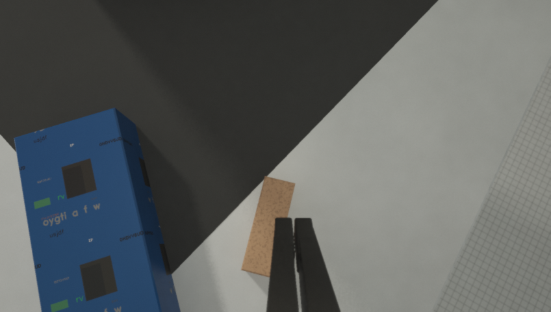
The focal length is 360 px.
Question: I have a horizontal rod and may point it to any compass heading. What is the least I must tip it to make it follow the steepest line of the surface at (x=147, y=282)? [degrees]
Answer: 0

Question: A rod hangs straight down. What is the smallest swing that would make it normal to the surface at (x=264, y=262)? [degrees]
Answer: 0

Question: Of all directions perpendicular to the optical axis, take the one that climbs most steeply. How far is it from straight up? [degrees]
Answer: 77

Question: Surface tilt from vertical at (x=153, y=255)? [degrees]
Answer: 0

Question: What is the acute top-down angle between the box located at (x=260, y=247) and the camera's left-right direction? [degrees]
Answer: 76

